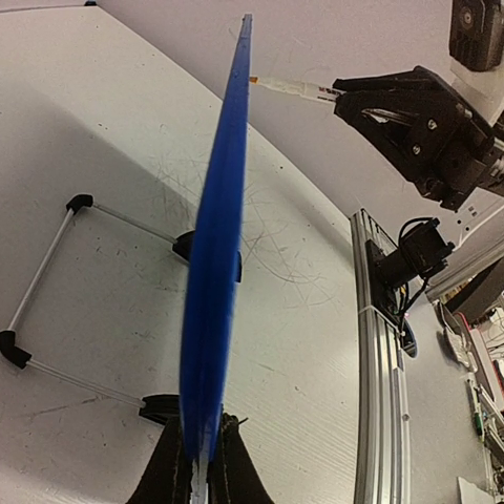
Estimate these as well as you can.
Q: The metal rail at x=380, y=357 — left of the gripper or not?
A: no
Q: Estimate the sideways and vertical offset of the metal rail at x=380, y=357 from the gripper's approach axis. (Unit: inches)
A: right 9.7 inches, then down 9.6 inches
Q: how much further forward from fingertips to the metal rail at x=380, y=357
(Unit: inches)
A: roughly 10.6 inches
